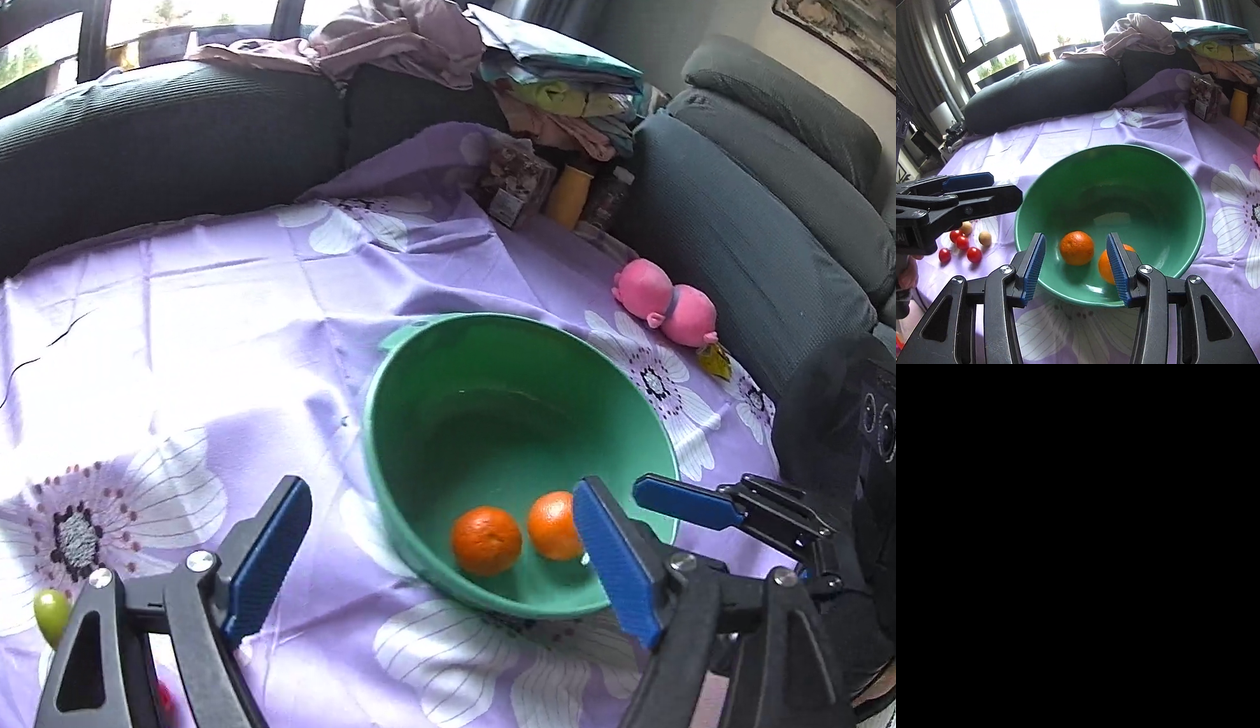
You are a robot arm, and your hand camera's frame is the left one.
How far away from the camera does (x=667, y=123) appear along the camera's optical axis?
66.3 centimetres

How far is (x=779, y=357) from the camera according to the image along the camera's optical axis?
1.589 feet

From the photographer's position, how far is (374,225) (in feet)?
1.475

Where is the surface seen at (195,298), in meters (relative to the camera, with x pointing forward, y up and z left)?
(0.308, 0.064, 0.236)

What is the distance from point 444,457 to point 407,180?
0.431 meters

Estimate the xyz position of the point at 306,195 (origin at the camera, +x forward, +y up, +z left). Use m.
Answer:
(0.491, 0.239, 0.199)

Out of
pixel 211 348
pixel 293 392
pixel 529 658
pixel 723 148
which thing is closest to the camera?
pixel 529 658

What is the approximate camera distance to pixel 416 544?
15.2 cm

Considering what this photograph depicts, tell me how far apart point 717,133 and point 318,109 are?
2.710 feet

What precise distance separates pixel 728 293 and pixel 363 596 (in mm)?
700

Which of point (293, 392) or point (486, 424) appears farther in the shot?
point (486, 424)

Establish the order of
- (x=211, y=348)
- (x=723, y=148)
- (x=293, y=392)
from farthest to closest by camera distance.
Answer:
(x=723, y=148)
(x=211, y=348)
(x=293, y=392)

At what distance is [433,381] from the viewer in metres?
0.274

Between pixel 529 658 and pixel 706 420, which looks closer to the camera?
pixel 529 658

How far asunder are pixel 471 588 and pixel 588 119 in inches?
30.02

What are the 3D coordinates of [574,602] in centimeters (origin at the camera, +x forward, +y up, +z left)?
(19.1, -14.0, -7.5)

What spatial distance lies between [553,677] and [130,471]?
27.7 centimetres

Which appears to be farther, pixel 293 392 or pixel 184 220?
pixel 184 220

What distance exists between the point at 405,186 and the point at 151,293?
0.384 metres

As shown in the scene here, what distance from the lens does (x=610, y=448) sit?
277 millimetres

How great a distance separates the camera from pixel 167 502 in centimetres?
17.5

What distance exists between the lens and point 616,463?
0.883ft

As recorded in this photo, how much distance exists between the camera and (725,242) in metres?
0.551
